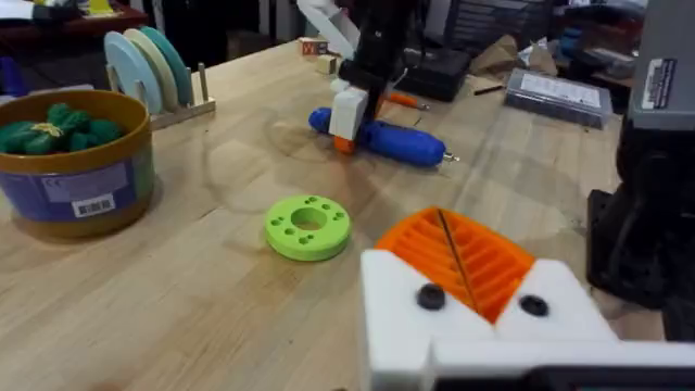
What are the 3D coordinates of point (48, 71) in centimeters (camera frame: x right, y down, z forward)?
(-102.3, -44.3, 136.4)

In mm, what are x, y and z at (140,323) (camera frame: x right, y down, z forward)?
(-162, 98, 314)

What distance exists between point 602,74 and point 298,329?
129.8 cm

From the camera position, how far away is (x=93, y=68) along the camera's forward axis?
59.70 inches

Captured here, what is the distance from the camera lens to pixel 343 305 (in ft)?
1.149

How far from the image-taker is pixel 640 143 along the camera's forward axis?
0.349 meters

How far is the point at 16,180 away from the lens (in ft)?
1.057

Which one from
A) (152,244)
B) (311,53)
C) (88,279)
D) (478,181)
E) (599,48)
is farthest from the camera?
(599,48)

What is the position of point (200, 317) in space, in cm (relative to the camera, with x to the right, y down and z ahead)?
(-11.8, 9.7, 32.4)

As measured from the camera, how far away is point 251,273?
369 mm

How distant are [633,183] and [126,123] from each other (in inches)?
20.29

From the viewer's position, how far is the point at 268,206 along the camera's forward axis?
0.451 meters

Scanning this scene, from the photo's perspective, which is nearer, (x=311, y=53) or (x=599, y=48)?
(x=311, y=53)

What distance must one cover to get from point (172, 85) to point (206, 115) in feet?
0.256

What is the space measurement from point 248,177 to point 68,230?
0.194 metres

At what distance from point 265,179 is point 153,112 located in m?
0.207

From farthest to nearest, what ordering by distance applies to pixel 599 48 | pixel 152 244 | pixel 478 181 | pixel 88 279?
1. pixel 599 48
2. pixel 478 181
3. pixel 152 244
4. pixel 88 279

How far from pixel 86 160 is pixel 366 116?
341 millimetres

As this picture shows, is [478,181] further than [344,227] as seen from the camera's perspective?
Yes

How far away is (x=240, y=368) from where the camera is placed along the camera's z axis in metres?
0.293

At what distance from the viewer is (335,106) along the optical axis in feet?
1.654

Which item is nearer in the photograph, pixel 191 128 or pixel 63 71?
pixel 191 128

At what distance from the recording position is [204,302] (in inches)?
13.24
